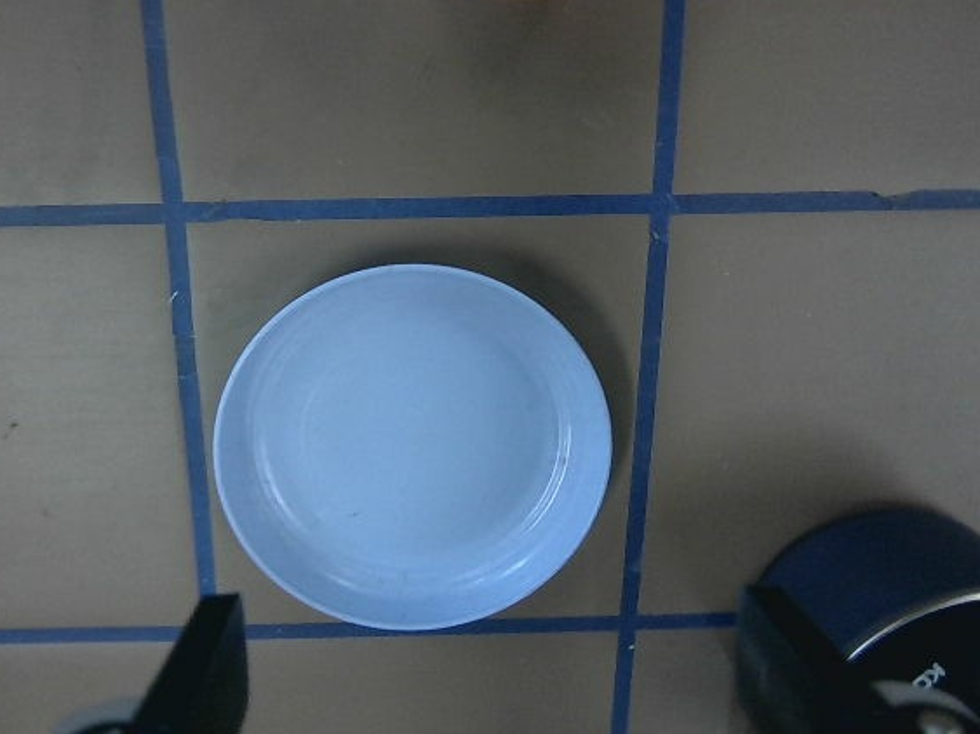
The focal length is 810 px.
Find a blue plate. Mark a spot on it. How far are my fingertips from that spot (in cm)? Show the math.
Where the fingertips would meet: pixel (486, 607), depth ≈ 16.0 cm
Blue plate: pixel (411, 442), depth ≈ 42.9 cm
Forward = object depth − fingertip depth = 42.9 − 16.0 = 26.9 cm
Right of the fingertips ≈ -2.0 cm
Down from the fingertips ≈ 0.9 cm
Straight-line distance = √(forward² + right² + down²) = √(26.9² + (-2.0)² + 0.9²) = 27.0 cm
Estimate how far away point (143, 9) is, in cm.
36.8
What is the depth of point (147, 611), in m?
0.457
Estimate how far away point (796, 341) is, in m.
0.418
